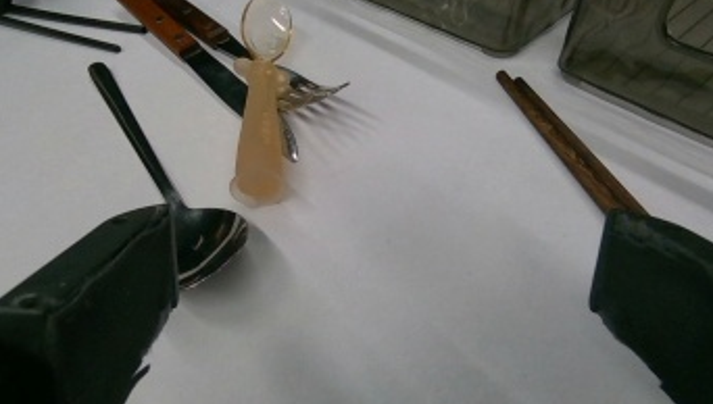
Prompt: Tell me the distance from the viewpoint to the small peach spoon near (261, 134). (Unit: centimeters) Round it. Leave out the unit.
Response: 18

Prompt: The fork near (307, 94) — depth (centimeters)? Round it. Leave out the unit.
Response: 21

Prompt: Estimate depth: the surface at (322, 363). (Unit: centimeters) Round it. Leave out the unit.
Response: 14

